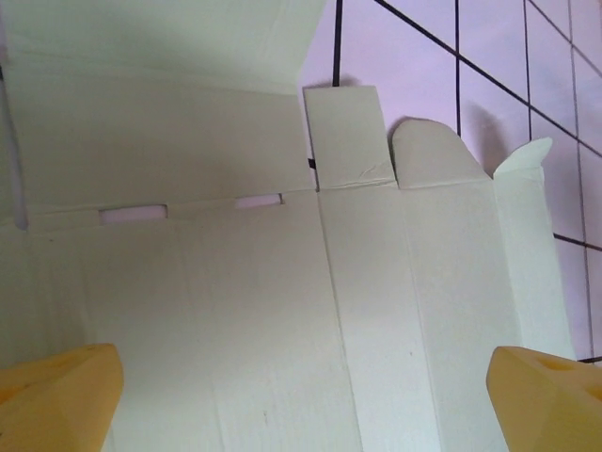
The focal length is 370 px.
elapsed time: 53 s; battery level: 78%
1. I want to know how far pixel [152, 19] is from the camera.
Depth: 12.5 centimetres.
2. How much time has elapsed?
53 seconds
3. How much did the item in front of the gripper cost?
Can't tell from the photo.
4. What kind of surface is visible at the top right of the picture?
It is a pale pinkish-purple surface crossed by dark lines, like a tiled floor.
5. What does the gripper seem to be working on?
Probably folding or unfolding a cardboard box.
